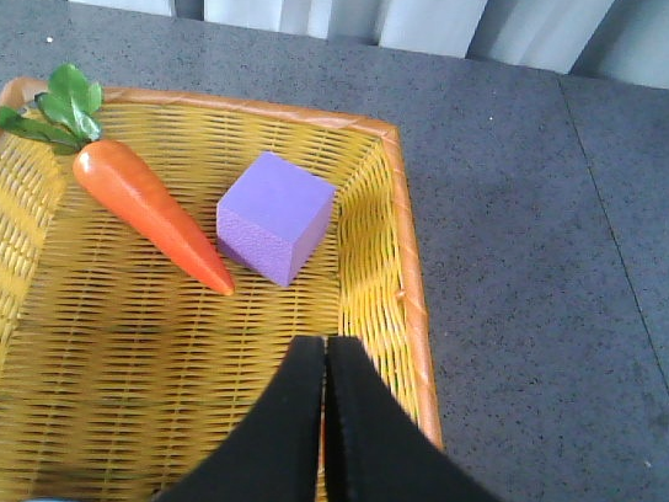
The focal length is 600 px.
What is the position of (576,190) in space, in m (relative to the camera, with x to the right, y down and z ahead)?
(0.223, -0.056, 0.564)

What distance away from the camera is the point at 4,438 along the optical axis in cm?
34.9

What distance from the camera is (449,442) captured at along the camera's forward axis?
0.409 m

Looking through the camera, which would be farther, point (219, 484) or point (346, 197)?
point (346, 197)

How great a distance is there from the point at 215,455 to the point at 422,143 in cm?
51.0

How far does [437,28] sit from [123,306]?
0.412 meters

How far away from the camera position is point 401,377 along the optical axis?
367 mm

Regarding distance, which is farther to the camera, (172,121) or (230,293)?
(172,121)

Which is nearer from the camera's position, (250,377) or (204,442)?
(204,442)

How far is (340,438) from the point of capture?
8.2 centimetres

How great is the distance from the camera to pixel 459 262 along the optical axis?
0.492 metres

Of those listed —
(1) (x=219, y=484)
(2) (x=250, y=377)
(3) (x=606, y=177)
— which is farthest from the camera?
(3) (x=606, y=177)

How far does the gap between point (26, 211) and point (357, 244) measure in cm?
22.9

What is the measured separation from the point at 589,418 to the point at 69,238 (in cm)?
38.8

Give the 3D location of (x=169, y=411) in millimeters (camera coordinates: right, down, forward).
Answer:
(-102, 99, 376)

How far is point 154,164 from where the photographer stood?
1.490 ft

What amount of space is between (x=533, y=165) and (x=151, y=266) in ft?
1.175

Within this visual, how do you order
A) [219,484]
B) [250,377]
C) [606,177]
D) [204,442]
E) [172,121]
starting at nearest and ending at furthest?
1. [219,484]
2. [204,442]
3. [250,377]
4. [172,121]
5. [606,177]

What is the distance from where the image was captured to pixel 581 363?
1.519 feet

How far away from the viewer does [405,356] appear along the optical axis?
371mm

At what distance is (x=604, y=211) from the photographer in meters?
0.556

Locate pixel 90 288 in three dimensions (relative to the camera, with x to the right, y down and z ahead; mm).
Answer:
(-164, 25, 408)

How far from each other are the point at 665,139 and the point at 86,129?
21.83 inches
